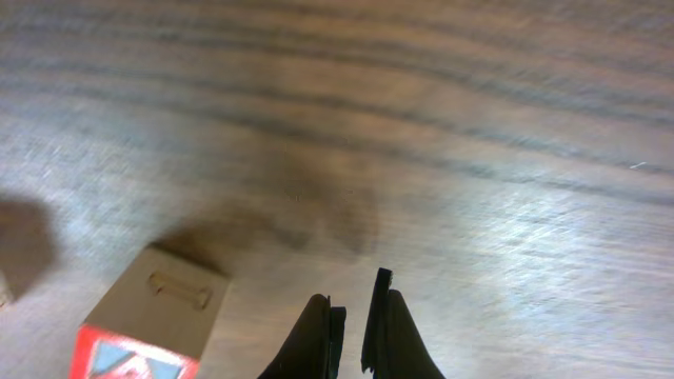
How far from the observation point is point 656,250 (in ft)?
0.33

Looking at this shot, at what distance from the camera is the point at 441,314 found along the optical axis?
4.66 inches

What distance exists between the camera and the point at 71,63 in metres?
0.08

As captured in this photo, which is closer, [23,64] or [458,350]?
[23,64]

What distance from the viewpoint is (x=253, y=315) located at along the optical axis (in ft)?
0.40

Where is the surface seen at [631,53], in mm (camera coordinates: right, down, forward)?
(66, -30, 75)

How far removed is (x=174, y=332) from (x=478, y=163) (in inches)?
3.71

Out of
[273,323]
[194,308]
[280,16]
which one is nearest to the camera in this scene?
[280,16]

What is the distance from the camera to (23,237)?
107 millimetres

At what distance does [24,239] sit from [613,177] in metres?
0.17

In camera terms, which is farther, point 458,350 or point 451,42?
point 458,350

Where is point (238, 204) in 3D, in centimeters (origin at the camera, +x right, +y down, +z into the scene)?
(-2.8, 0.5, 9.9)

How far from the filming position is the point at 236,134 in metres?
0.09

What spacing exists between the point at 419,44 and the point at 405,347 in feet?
0.21

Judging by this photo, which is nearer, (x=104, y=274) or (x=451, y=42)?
(x=451, y=42)

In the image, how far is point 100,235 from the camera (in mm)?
106

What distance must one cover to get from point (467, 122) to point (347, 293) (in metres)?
0.07

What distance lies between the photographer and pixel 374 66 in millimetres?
79

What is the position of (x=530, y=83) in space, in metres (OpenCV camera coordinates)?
(0.046, -0.025, 0.079)

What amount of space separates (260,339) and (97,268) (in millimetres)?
61

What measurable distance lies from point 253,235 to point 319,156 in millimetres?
34

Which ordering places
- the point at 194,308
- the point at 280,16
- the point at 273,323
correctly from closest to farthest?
1. the point at 280,16
2. the point at 194,308
3. the point at 273,323

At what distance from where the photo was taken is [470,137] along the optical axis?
86mm
